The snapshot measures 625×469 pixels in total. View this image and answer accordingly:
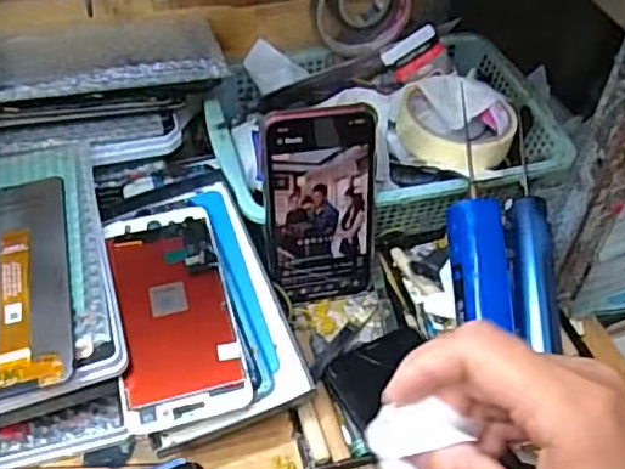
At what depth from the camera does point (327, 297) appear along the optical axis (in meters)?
0.511

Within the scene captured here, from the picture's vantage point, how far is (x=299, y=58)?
599 mm

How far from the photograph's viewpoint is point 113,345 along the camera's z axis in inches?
15.72

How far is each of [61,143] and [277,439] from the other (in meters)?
0.257

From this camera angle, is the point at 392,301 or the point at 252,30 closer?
the point at 392,301

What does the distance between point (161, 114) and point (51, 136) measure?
0.080 m

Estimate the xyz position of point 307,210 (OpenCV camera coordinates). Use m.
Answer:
(-0.004, -0.016, 0.467)

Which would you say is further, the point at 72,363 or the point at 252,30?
the point at 252,30

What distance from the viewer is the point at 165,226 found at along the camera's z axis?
1.568 ft

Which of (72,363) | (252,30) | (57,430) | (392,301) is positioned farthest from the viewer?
(252,30)

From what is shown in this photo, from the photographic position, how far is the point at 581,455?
22.0 cm

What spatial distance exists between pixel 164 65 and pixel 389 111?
181 millimetres

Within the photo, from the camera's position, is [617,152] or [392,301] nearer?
[617,152]

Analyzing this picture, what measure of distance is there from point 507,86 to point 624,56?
217 millimetres

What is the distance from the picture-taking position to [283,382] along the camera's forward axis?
431 millimetres

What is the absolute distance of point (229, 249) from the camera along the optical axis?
1.588 feet

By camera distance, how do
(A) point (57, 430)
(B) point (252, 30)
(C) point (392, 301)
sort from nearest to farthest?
(A) point (57, 430)
(C) point (392, 301)
(B) point (252, 30)

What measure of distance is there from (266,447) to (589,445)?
259mm

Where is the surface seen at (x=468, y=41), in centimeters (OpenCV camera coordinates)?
(14.1, -17.4, 62.3)

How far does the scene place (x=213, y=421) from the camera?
0.411 m

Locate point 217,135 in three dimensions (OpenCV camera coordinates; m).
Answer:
(-0.072, -0.075, 0.526)

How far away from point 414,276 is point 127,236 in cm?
21.1

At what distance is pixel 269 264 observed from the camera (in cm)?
48.7
